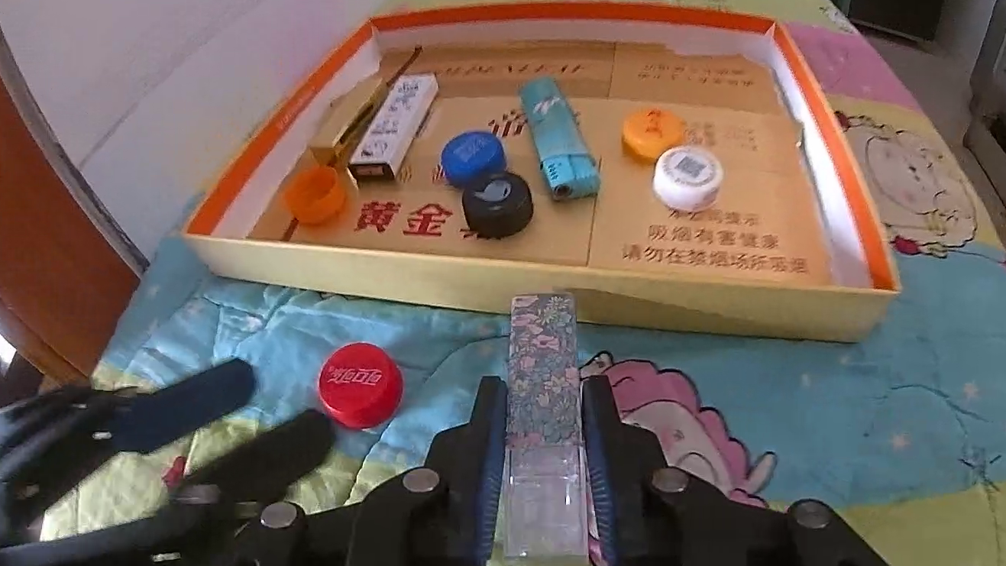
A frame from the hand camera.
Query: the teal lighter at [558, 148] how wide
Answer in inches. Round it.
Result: 1 in.
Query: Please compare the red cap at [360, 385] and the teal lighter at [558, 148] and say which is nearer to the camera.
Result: The red cap.
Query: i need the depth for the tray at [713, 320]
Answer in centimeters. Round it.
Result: 15 cm.
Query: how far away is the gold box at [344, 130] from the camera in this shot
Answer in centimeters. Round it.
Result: 23 cm.
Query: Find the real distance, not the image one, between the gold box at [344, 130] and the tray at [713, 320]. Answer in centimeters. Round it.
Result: 21 cm.
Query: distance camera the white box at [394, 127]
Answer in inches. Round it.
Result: 9 in.
